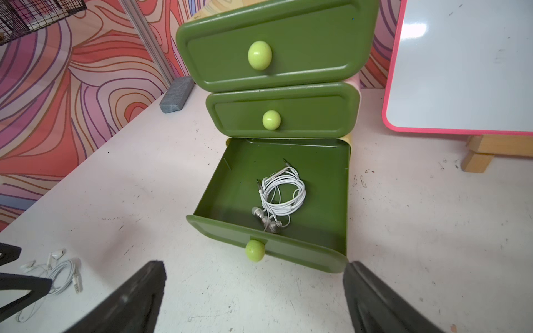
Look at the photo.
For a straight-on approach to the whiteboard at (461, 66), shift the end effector 23.8 cm right and 8.8 cm up.
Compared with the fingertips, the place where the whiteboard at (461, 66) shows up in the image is higher.
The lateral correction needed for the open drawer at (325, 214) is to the right.
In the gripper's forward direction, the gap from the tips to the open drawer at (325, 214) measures 14.9 cm.
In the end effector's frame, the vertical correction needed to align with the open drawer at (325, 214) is 8.9 cm down.
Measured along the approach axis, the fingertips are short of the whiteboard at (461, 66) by 18.4 cm.
